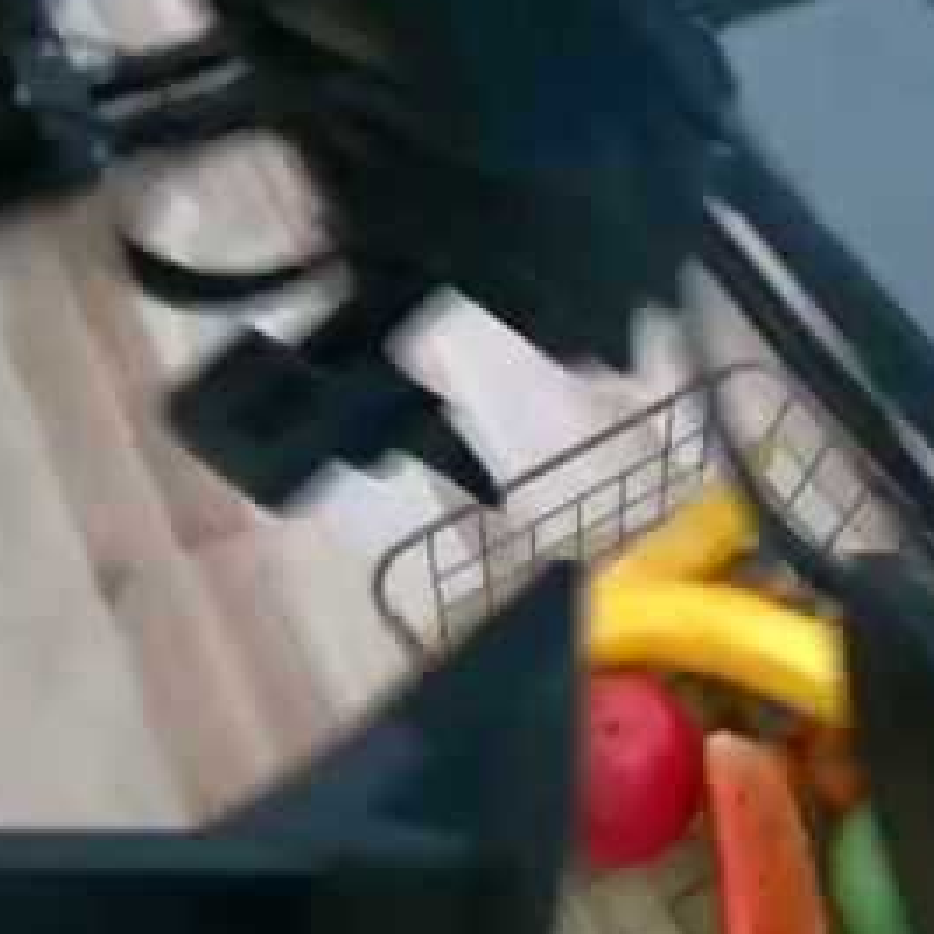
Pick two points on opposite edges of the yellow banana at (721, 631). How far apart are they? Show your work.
Physical size ≈ 4.2 cm
Opposite edges: (710, 678), (732, 590)
Apparent size = √((732 − 710)² + (678 − 590)²) = 91 px
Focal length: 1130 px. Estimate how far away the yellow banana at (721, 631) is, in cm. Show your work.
Depth = focal length × physical size ÷ apparent size = 1130 × 4.2 ÷ 91 = 52.2 cm
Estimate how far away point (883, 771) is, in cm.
9.2
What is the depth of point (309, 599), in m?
0.586
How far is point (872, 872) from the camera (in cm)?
48.6
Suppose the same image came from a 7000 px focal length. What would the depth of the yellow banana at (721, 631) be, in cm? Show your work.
Depth = focal length × physical size ÷ apparent size = 7000 × 4.2 ÷ 91 = 323.1 cm
